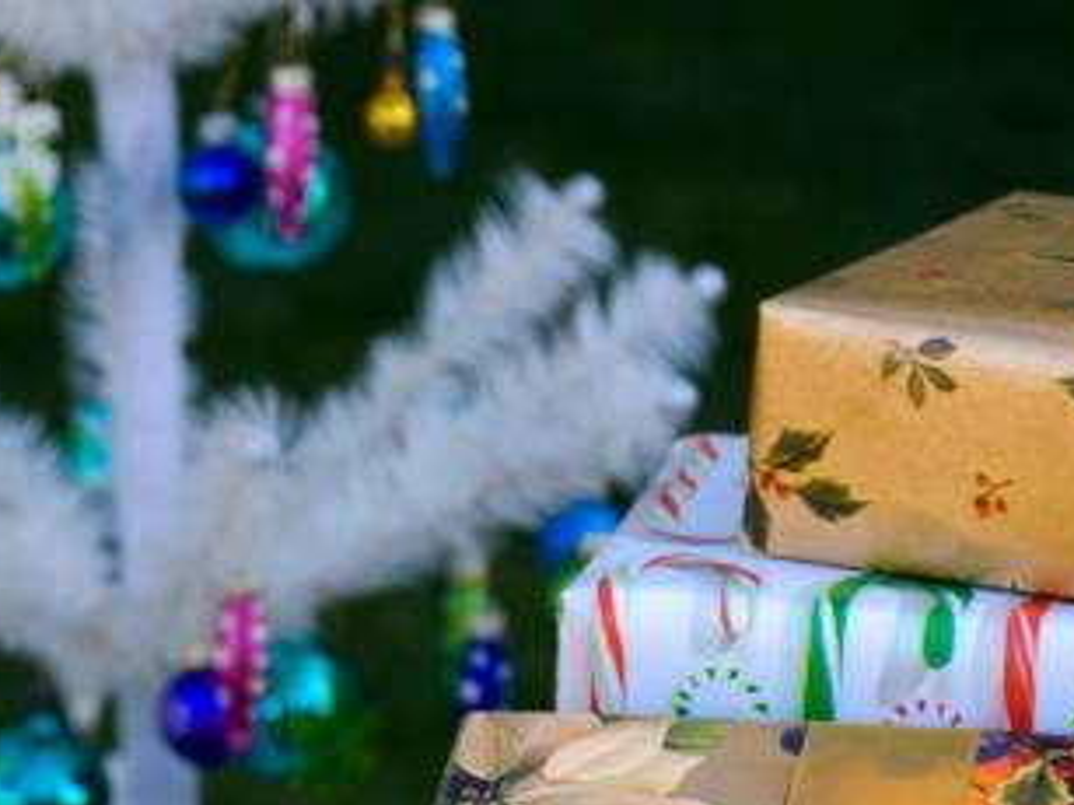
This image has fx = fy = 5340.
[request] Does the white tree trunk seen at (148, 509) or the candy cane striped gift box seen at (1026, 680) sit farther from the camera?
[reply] white tree trunk
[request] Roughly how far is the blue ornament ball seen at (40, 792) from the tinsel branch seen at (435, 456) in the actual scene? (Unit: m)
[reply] 0.18
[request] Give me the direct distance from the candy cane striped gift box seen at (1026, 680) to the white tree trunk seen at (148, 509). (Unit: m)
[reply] 0.50
